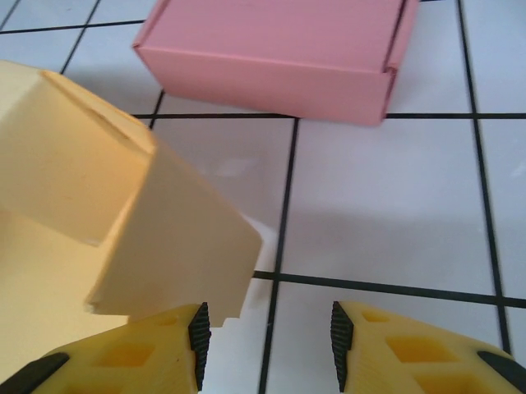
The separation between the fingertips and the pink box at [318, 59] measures 13 cm.
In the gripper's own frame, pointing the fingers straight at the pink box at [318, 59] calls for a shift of 3 cm to the right and 6 cm up.
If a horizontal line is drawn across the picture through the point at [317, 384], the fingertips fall above it.
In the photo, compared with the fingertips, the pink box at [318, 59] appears higher.
